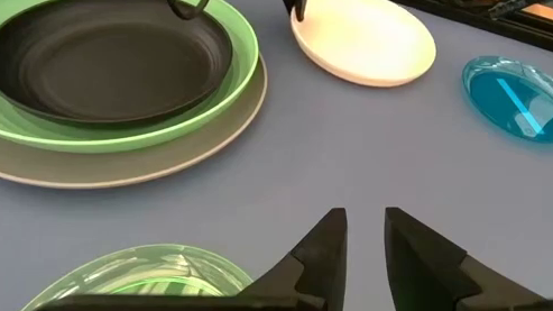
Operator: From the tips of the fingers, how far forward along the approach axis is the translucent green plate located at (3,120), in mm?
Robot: Counting only the direction the gripper points, the translucent green plate located at (3,120) is ahead of the jaw tips by 165 mm.
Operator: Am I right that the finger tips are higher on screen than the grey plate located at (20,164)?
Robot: No.
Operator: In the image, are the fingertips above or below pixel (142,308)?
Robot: The fingertips appear above pixel (142,308) in the image.
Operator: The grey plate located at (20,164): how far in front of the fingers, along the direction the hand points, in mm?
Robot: The approach-axis offset between the TCP and the grey plate located at (20,164) is 139 mm.
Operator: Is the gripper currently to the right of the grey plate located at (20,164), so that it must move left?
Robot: Yes.
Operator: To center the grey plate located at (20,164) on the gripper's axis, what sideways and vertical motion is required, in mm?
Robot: To center the grey plate located at (20,164) on the tool axis, the gripper moves 229 mm to the left and 35 mm down.
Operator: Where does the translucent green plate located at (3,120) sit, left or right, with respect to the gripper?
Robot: Relative to the end effector, the translucent green plate located at (3,120) falls on the left.
